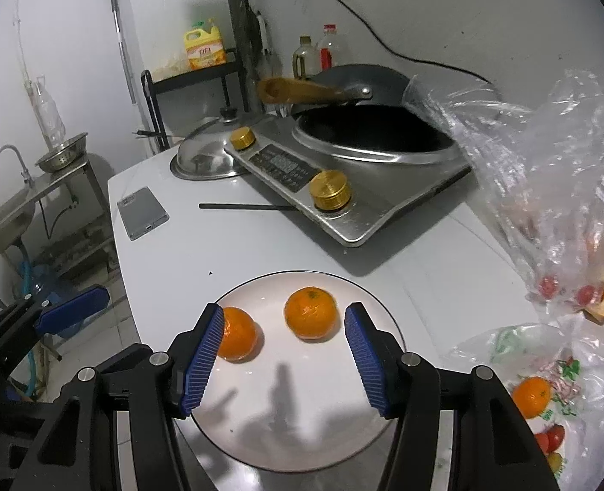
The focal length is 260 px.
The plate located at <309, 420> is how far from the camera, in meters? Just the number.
0.171
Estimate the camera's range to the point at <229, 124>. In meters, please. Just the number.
0.529
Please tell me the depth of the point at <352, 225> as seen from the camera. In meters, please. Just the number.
0.239
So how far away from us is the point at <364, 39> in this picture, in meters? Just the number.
0.533
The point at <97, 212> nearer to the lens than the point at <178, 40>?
no
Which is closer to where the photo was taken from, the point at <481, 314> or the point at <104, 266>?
point at <481, 314>
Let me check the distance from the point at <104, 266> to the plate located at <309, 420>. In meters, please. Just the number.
1.720
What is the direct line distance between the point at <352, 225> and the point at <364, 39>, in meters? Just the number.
0.617
